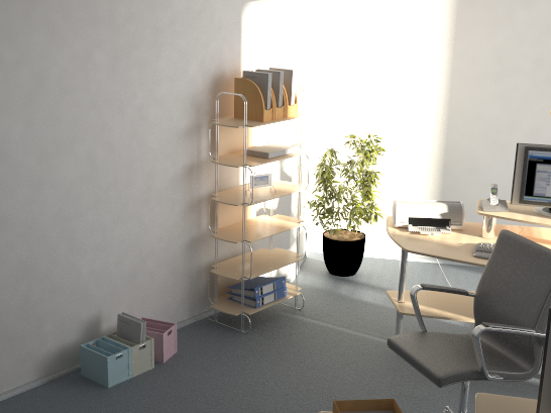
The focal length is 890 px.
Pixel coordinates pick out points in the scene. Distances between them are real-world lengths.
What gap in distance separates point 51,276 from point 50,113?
93 cm

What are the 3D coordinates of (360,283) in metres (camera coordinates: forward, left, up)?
(6.90, -0.64, -0.59)

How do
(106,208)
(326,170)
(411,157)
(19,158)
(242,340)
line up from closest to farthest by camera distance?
(19,158), (106,208), (242,340), (326,170), (411,157)

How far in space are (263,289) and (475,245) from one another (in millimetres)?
1428

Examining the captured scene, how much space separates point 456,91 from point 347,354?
2483mm

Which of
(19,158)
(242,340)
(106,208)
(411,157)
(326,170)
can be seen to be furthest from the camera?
(411,157)

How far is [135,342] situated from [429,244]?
1.85m

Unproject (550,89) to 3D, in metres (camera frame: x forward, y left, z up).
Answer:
(6.92, -2.03, 0.86)

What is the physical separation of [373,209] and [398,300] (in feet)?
5.77

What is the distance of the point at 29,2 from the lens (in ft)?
15.1

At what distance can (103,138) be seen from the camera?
5.16 metres

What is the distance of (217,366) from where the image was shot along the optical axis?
213 inches

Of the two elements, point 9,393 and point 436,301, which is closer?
point 9,393

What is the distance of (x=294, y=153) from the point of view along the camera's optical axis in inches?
235

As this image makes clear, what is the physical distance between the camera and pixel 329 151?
666 cm

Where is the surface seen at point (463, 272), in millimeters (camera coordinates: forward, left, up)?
(7216, -1472, -520)

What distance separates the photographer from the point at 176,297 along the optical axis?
5902 millimetres

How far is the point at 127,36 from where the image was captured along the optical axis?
16.9ft

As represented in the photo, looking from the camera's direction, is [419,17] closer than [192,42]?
No

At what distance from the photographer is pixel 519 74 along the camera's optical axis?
22.8ft

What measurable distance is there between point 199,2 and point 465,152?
2653 millimetres

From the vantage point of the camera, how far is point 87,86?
16.4 feet

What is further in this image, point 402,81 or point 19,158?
point 402,81
